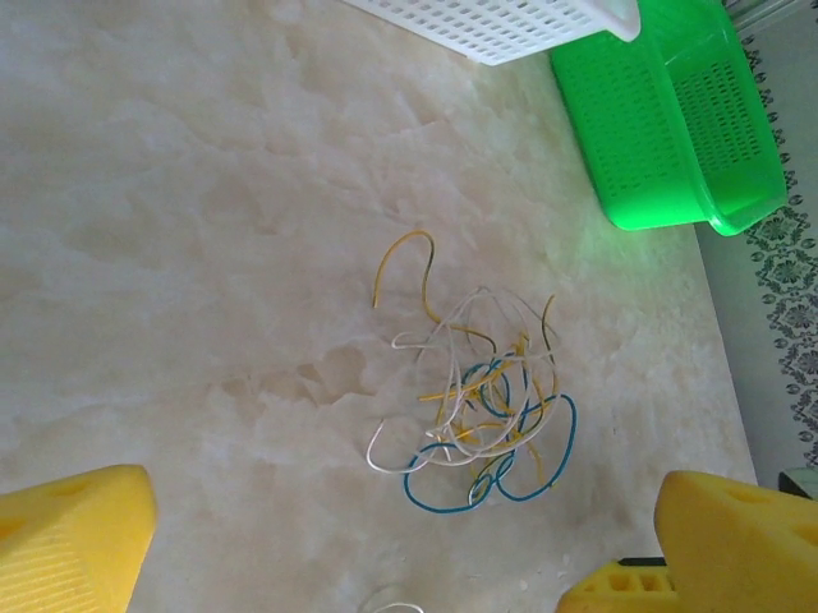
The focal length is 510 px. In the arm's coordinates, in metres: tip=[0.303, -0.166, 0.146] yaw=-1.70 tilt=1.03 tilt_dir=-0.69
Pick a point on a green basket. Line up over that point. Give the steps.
Green basket: at (669, 118)
Where the gripper would land: (167, 492)
Gap right in the picture ≈ 0.296 m
Gap up in the picture ≈ 0.280 m
Picture right, in the arm's axes = (cos(yaw), sin(yaw)) = (cos(-1.70), sin(-1.70)) = (-0.129, -0.992)
Picture up, in the arm's axes = (-sin(yaw), cos(yaw)) = (0.992, -0.129)
Move = gap right × picture right + gap up × picture up = 0.296 × (-0.129, -0.992) + 0.280 × (0.992, -0.129) = (0.240, -0.330) m
Goal = tip + move = (0.303, -0.166) + (0.240, -0.330) = (0.543, -0.496) m
Distance to move = √(0.240² + (-0.330)²) = 0.408 m
Lined up to begin with (within 0.02 m)? 0.408 ≥ 0.02, so no
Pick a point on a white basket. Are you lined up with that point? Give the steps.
White basket: at (492, 32)
Where the gripper would land: (167, 492)
Gap right in the picture ≈ 0.148 m
Gap up in the picture ≈ 0.300 m
Picture right, in the arm's axes = (cos(yaw), sin(yaw)) = (cos(-1.70), sin(-1.70)) = (-0.129, -0.992)
Picture up, in the arm's axes = (-sin(yaw), cos(yaw)) = (0.992, -0.129)
Move = gap right × picture right + gap up × picture up = 0.148 × (-0.129, -0.992) + 0.300 × (0.992, -0.129) = (0.279, -0.186) m
Goal = tip + move = (0.303, -0.166) + (0.279, -0.186) = (0.582, -0.352) m
Distance to move = √(0.279² + (-0.186)²) = 0.335 m
Lined up (within 0.02 m)? 0.335 ≥ 0.02, so no
